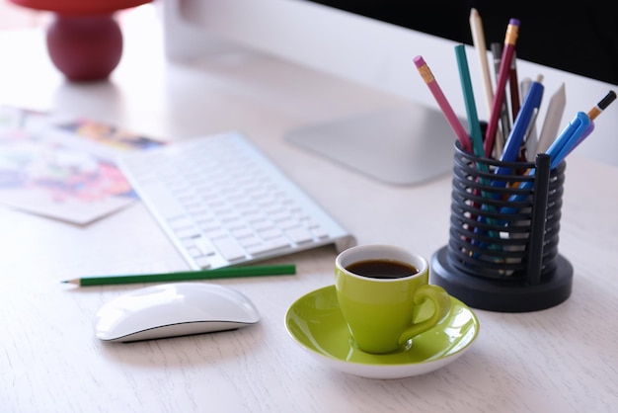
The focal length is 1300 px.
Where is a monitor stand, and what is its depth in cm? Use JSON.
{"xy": [386, 143], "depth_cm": 125.2}
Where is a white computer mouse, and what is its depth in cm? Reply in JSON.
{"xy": [174, 312], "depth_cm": 88.4}
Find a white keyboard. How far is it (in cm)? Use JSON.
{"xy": [228, 203], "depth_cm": 109.2}
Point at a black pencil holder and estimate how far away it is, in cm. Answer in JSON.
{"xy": [503, 235], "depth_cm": 96.5}
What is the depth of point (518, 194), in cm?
90.3
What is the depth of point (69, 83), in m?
1.478
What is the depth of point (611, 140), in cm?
96.6
